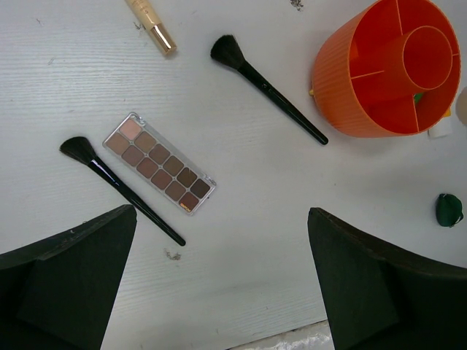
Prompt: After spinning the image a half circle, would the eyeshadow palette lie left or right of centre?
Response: right

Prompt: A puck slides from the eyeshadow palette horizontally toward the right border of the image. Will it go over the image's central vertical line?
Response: yes

